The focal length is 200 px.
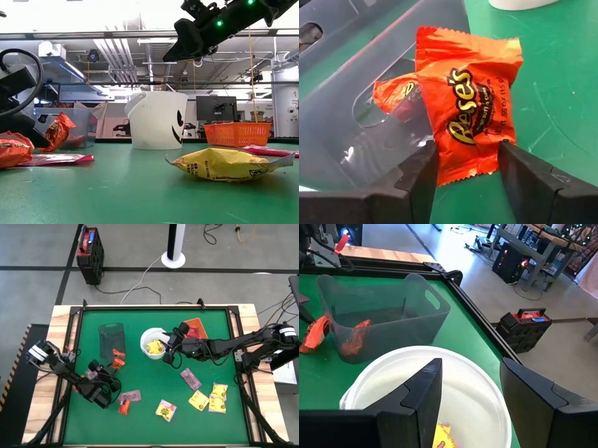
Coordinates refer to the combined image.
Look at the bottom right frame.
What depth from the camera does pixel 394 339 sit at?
0.33 meters

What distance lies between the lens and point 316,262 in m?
0.46

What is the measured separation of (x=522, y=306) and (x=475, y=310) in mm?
2296

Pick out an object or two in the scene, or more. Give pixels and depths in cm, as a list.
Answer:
- white round bucket (464, 364): 23.8 cm

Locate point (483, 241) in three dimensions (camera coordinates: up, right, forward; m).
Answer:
(1.801, 0.662, 3.811)

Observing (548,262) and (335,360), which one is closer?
(335,360)

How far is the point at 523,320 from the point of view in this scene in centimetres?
155.8

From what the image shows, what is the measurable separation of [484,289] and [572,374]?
4.686ft

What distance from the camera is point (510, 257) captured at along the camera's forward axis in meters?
2.99

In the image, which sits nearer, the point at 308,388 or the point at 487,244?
the point at 308,388

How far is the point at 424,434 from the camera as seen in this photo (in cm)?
6.8

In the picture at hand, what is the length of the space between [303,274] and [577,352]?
264.2cm

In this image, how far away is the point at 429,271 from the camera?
611 mm

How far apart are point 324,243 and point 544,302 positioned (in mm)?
3119

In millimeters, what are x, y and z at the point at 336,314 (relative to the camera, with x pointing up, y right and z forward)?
(40, -206, 382)

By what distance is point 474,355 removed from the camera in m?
0.43

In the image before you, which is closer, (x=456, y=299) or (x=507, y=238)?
(x=456, y=299)

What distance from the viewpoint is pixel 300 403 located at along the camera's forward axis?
25.9cm
